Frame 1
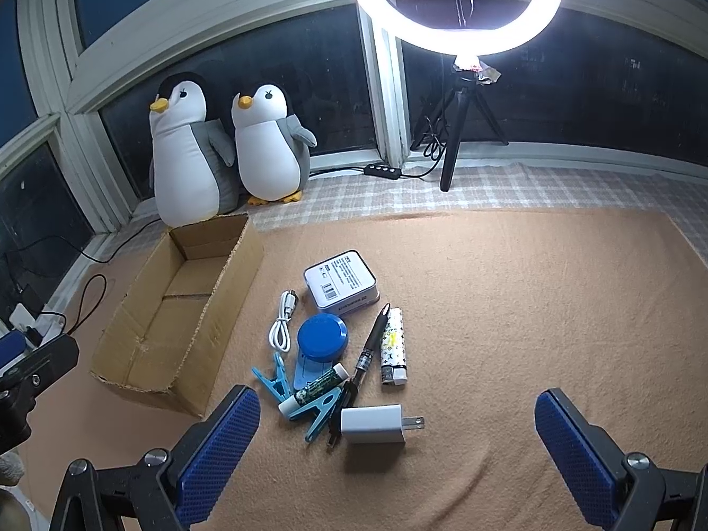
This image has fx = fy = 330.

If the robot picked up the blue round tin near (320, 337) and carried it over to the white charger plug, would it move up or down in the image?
Down

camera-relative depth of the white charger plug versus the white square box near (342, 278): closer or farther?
Closer

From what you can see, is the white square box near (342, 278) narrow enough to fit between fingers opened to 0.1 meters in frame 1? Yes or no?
Yes

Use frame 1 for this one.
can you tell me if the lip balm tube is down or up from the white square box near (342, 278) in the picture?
Down

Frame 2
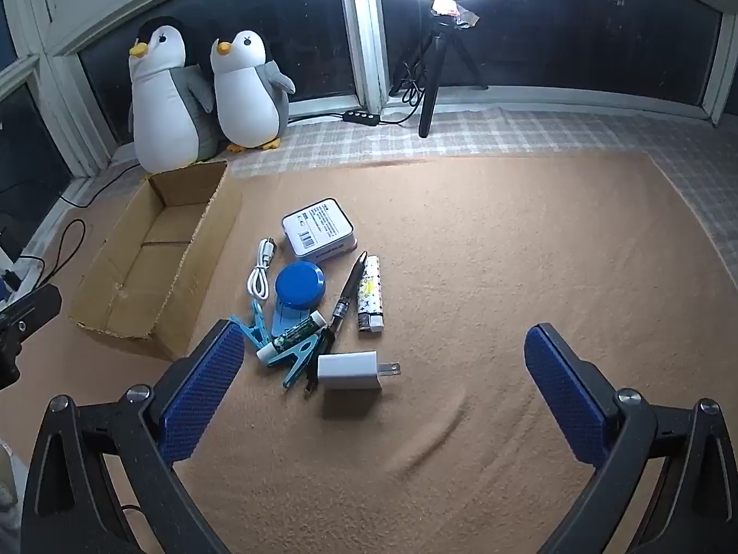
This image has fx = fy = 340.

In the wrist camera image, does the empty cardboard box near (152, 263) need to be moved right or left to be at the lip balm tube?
Right

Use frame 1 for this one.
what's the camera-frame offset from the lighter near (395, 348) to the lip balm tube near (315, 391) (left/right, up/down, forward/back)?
Left 0.071 meters / down 0.035 meters / back 0.029 meters

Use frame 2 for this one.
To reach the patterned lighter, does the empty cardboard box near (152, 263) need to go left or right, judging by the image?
Right

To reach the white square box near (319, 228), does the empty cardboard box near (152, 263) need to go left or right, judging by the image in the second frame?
Right

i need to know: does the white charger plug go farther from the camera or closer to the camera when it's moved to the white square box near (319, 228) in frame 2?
Farther

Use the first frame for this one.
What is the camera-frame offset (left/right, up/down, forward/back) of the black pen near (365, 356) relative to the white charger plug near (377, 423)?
Left 0.013 meters / up 0.040 meters / forward 0.063 meters

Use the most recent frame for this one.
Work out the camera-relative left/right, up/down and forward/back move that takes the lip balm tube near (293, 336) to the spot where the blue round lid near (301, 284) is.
Right 0.001 meters / up 0.041 meters / forward 0.035 meters

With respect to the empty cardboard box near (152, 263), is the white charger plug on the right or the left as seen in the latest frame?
Right

